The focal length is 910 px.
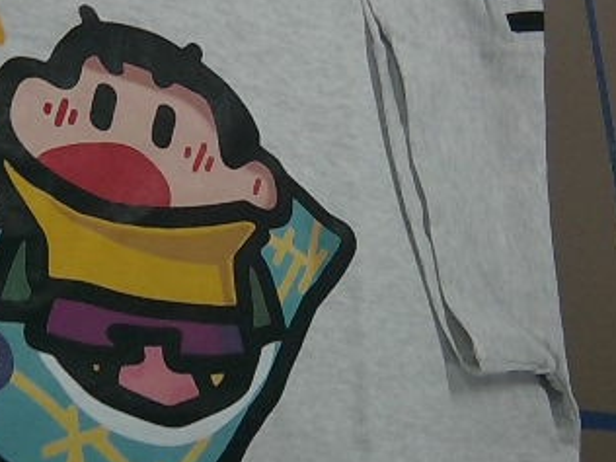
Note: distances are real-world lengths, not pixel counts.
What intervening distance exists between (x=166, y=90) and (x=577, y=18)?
0.369 metres

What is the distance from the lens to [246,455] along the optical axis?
0.342 metres

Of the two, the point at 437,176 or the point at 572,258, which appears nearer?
the point at 437,176

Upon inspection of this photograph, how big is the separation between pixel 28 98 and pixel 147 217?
0.062 meters

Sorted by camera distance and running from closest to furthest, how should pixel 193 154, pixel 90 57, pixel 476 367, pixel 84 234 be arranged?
pixel 84 234 → pixel 90 57 → pixel 193 154 → pixel 476 367

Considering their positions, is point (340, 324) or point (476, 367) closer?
point (340, 324)

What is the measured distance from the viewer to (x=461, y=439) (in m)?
0.432

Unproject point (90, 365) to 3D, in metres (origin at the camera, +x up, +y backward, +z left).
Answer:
(-0.046, -0.305, 0.074)

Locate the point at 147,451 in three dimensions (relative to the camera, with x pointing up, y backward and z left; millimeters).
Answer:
(-77, -312, 56)

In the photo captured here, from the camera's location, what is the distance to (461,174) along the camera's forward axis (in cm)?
48.4

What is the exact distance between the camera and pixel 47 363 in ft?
0.964

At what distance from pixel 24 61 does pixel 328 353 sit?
17.2cm

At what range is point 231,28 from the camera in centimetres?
39.7

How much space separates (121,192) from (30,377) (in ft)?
0.263

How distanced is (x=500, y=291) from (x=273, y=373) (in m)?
0.165

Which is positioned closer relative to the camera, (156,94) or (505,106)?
(156,94)

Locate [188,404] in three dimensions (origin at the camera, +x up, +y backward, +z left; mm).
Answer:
(-64, -329, 44)

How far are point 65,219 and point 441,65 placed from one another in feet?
0.842

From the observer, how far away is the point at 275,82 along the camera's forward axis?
40.8 centimetres

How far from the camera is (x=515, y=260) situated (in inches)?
19.69

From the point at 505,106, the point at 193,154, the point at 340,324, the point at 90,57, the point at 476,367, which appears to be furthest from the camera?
the point at 505,106

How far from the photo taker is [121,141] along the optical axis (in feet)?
1.114

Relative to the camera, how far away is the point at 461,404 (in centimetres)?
43.9
